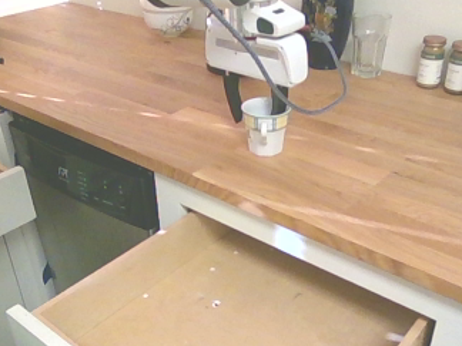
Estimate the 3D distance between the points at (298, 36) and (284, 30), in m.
0.035
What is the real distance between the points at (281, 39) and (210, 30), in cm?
16.1
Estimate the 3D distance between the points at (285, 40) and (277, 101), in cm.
10.9
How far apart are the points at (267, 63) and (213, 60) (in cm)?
12.7
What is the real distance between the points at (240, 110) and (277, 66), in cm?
15.0
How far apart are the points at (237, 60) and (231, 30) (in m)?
0.066
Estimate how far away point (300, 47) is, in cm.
83.6
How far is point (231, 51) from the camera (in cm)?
91.7
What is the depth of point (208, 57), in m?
0.963
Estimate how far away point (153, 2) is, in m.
0.800
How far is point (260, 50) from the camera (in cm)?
87.3
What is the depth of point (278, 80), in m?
0.868
